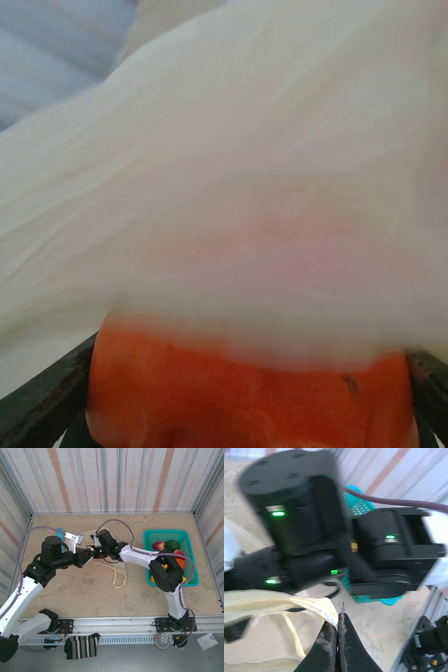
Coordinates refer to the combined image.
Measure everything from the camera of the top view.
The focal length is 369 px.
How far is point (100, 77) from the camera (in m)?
0.49
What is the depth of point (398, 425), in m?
0.07
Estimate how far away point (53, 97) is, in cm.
46.6
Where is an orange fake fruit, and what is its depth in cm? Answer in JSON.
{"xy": [249, 401], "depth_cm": 6.5}
